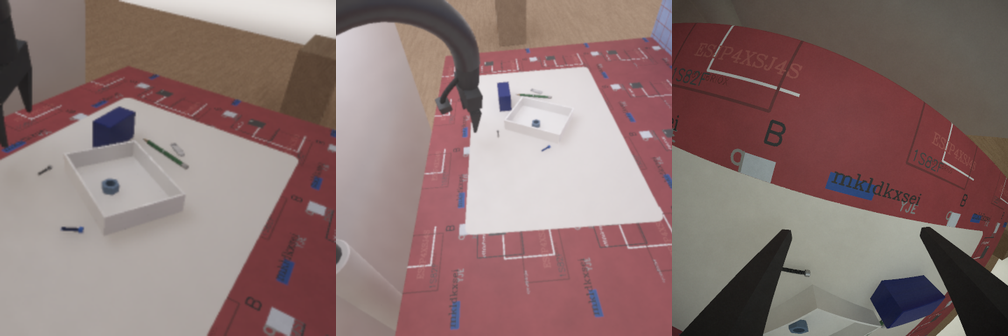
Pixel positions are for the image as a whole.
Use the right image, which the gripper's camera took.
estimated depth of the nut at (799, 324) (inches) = 5.9
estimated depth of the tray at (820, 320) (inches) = 6.7
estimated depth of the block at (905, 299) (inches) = 5.7
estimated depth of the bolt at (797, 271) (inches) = 5.6
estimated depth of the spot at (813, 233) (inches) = 5.7
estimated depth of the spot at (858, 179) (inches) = 5.7
